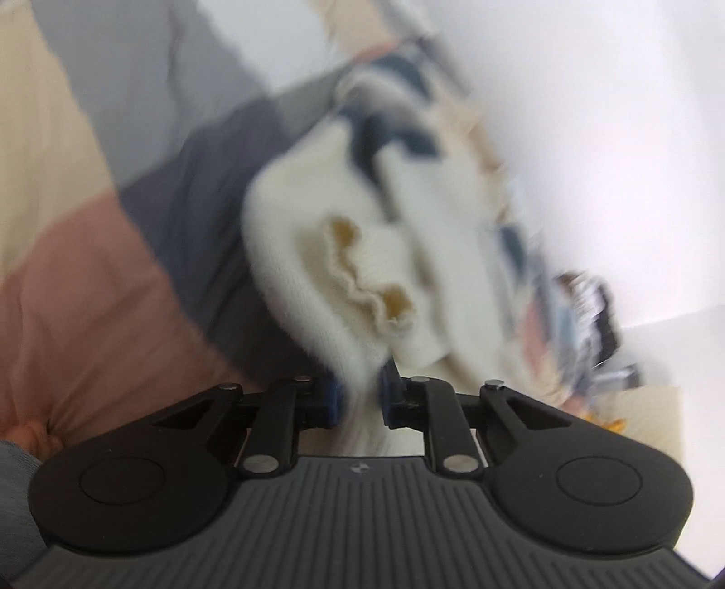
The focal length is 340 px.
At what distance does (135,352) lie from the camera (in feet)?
0.489

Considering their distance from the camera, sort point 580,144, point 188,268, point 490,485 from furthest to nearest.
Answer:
1. point 580,144
2. point 188,268
3. point 490,485

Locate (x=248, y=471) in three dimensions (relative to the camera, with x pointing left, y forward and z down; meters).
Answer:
(0.022, 0.058, 0.036)

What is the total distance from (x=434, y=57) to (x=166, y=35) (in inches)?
24.95

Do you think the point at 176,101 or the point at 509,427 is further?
the point at 176,101

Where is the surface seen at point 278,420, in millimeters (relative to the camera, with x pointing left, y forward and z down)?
(21, 78, 33)

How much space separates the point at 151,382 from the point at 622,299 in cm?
200.4

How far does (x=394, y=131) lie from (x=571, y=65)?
1.212m

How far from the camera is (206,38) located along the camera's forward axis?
0.210m

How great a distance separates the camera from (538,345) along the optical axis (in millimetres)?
773

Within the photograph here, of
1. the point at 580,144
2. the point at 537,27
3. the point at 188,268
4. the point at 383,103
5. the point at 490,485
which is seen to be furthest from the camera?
the point at 580,144

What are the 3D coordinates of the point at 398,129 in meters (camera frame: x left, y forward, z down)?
(-0.036, 0.315, -0.155)

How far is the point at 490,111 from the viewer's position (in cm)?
120.7

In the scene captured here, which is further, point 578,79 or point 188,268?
point 578,79

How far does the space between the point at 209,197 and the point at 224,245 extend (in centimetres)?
3.3

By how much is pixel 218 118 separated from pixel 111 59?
0.325 ft

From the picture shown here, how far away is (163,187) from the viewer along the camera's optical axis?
0.173 m

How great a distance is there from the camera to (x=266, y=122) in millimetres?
243

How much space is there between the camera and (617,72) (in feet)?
2.769

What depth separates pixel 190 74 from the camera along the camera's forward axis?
19.8 cm

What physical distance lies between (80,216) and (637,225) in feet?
5.911

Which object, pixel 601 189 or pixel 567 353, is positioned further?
pixel 601 189

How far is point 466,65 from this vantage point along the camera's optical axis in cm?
111.5
